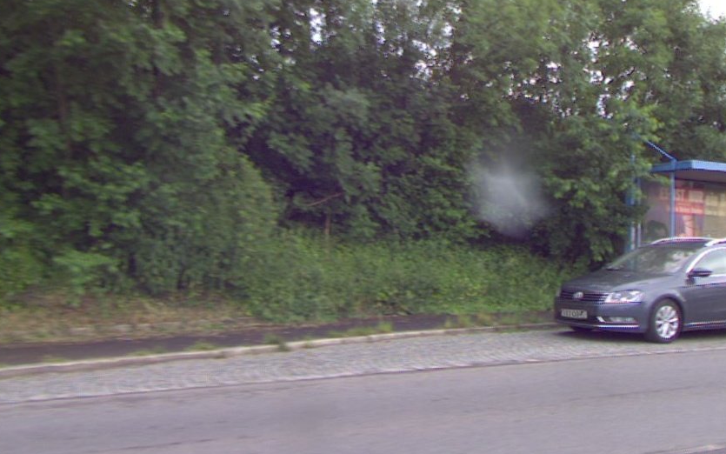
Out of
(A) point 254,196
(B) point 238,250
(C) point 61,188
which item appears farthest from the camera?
(B) point 238,250

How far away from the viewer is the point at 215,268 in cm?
1390

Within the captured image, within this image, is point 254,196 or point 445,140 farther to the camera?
point 445,140

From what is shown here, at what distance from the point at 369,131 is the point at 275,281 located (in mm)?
4010

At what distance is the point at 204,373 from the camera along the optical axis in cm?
827

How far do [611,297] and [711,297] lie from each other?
6.29 ft

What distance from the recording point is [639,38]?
1916cm

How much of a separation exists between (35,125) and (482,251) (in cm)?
943

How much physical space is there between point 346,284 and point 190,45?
4575mm

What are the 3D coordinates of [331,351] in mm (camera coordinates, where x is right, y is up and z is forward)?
(-362, -1362, 9672)

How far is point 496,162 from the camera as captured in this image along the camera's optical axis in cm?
1846

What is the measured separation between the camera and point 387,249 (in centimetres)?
1670

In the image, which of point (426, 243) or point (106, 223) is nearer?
point (106, 223)

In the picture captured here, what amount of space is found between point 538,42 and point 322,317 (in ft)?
25.1

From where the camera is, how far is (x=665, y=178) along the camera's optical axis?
1729cm

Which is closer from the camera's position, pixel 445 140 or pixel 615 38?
pixel 445 140

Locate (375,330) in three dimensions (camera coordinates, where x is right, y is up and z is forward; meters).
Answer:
(0.17, -1.39, 11.96)

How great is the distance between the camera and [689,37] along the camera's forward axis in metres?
19.4

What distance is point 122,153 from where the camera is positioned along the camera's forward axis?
42.7 feet

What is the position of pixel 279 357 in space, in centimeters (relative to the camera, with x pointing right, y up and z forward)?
(-91, -137, 927)

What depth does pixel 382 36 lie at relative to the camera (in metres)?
16.0

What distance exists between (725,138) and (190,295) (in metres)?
12.1

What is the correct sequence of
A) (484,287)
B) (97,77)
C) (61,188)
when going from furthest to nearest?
(484,287) > (61,188) > (97,77)
